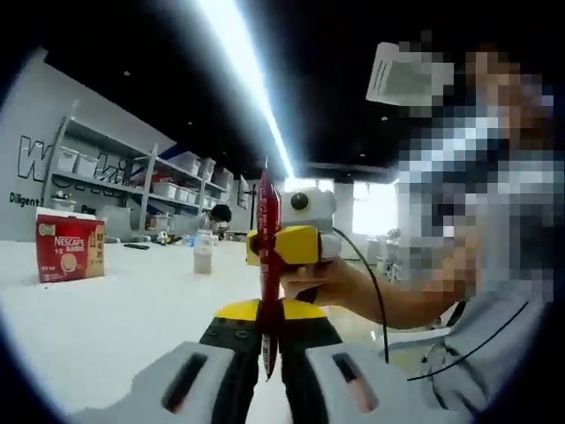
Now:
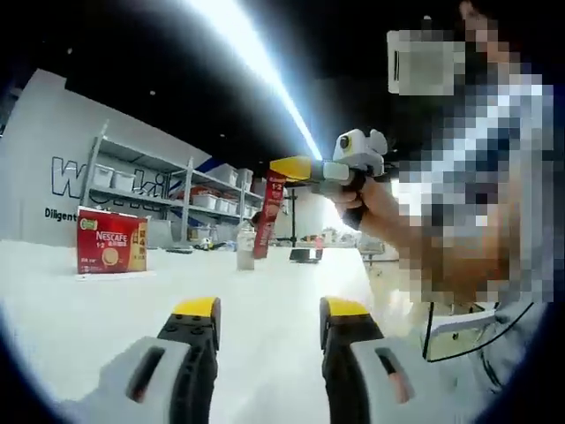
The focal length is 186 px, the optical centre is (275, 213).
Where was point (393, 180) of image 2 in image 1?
[356, 183]
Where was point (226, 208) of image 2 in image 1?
[186, 197]
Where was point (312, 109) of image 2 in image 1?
[283, 105]
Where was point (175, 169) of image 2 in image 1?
[138, 154]
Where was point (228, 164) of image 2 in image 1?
[191, 152]
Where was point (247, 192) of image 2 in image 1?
[208, 182]
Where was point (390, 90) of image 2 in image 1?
[368, 97]
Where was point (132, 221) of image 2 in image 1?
[90, 223]
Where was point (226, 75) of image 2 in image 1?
[203, 62]
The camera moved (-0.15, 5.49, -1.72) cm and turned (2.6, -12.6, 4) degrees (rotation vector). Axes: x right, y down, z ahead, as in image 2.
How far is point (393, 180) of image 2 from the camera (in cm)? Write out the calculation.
Match in image 1: (356, 183)
Lens distortion: too large to triangulate
Depth by eye ≈ 445.7 cm
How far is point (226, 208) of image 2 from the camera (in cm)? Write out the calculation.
Match in image 1: (186, 197)
Lens distortion: too large to triangulate
Depth by eye ≈ 346.0 cm
